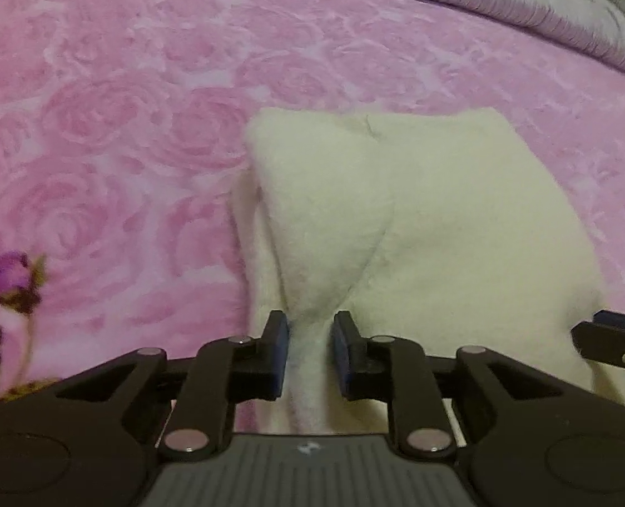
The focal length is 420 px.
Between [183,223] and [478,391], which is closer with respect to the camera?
[478,391]

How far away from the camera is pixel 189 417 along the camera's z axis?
0.223 ft

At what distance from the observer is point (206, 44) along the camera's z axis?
41.5 cm

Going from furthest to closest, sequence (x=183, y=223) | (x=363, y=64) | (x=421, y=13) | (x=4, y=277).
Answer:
1. (x=421, y=13)
2. (x=363, y=64)
3. (x=183, y=223)
4. (x=4, y=277)

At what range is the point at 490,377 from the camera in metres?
0.077

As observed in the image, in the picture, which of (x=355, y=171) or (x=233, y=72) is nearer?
(x=355, y=171)

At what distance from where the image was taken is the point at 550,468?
0.163 feet

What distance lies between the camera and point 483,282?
179mm

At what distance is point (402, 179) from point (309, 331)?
97mm

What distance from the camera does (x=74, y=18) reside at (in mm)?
409

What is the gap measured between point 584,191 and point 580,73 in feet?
1.917

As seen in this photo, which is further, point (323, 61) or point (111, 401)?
point (323, 61)

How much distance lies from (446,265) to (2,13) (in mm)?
644

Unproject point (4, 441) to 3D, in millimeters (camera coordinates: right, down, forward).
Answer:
(-51, 33, 50)

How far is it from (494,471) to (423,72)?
1.722 feet

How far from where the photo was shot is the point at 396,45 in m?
0.524

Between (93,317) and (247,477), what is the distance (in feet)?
0.551

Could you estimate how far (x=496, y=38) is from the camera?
0.693m

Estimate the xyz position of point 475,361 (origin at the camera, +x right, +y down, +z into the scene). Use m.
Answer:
(0.036, 0.024, 0.085)

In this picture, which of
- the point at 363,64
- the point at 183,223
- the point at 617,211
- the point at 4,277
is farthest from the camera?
the point at 363,64

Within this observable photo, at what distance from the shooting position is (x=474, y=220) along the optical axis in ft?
0.666

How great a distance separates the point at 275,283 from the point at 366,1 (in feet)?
2.143

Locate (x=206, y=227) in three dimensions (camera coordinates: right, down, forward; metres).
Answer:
(-0.064, -0.015, 0.246)
